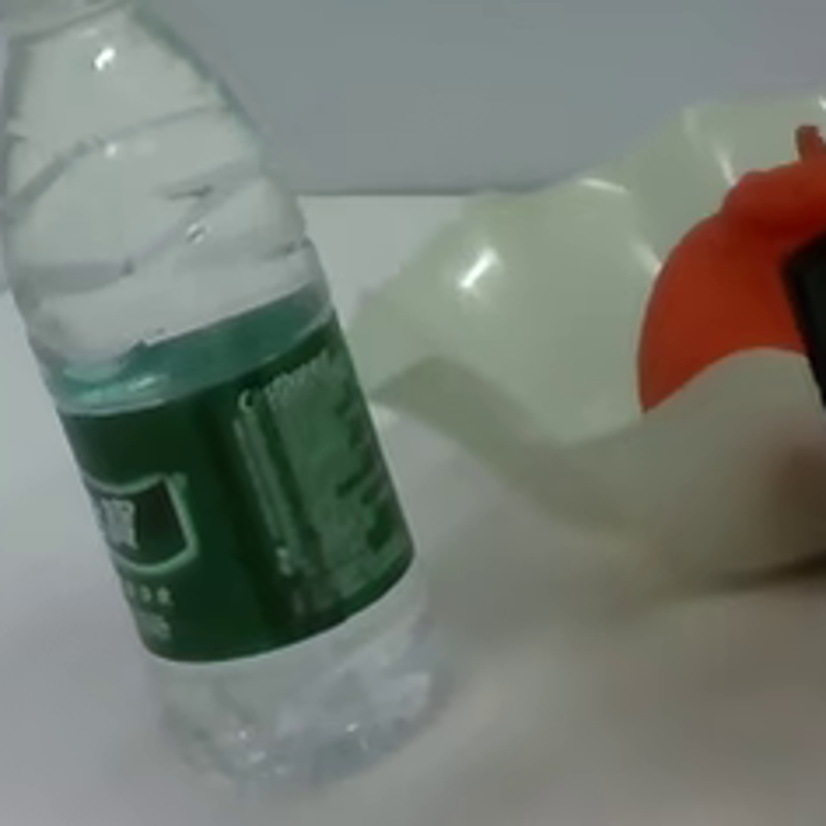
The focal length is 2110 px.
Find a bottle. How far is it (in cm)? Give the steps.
Location: (166, 278)
Edge pixels: (50, 387), (328, 289)
Span in pixels = √((328 - 50)² + (387 - 289)²) = 295 px
True span ≈ 5.9 cm
Depth = focal length · true span / span in pixels = 2110 · 5.9 / 295 = 42.2 cm
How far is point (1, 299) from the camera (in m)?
0.925
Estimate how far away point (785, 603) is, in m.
0.433
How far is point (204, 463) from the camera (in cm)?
41.1
